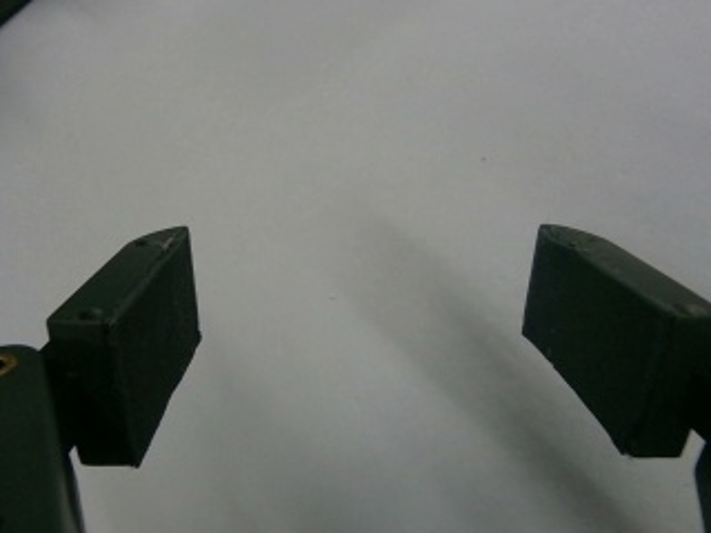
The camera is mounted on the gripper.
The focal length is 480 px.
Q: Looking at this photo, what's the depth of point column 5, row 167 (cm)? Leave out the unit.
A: 23.1
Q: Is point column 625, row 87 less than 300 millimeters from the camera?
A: yes
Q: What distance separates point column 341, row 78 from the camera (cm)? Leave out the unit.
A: 19.2
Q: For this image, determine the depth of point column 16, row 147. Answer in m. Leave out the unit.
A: 0.235
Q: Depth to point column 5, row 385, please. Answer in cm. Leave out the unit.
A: 6.2
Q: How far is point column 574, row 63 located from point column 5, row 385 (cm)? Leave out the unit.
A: 18.0
